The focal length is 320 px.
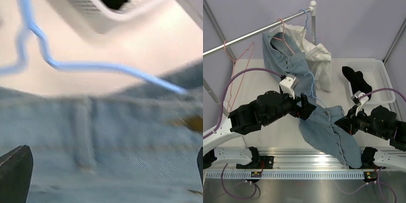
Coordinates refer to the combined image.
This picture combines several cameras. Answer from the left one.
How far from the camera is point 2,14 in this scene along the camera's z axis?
585 mm

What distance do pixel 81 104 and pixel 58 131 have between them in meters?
0.027

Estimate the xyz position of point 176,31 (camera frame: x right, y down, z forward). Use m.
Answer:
(0.167, -0.153, 0.694)

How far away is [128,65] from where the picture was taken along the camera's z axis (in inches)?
24.44

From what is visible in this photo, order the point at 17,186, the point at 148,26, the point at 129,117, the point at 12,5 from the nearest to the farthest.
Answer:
the point at 17,186
the point at 129,117
the point at 12,5
the point at 148,26

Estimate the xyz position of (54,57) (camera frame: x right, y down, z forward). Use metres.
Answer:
(-0.084, -0.080, 0.583)

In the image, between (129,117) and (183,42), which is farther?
(183,42)

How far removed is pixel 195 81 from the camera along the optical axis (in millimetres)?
231

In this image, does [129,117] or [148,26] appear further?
[148,26]

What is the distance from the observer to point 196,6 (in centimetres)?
75.6

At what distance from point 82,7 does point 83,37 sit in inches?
2.19

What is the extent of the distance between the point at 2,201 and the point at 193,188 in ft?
0.571

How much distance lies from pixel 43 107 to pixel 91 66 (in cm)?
38.0

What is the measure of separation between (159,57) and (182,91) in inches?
17.60

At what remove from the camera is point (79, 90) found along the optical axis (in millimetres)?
569

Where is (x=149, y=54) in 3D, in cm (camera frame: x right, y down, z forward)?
(9.9, -9.6, 64.7)

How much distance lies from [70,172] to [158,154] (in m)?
0.068

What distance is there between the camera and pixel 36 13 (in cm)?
61.0

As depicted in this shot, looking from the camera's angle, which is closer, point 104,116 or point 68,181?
point 104,116

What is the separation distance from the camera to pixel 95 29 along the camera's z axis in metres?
0.628

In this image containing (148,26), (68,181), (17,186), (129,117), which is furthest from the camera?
(148,26)

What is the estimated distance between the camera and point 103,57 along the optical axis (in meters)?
0.612

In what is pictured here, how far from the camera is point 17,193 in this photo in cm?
12.9
